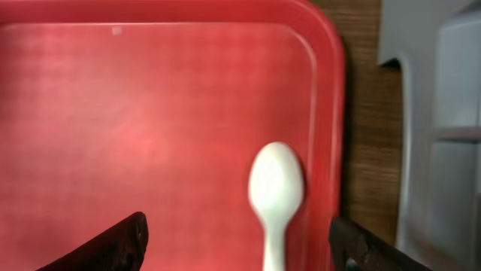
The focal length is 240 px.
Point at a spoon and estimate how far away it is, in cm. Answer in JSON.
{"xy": [277, 189], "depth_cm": 15.4}
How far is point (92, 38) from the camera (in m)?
0.190
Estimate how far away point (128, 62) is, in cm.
18.5
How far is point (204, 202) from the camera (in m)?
0.169
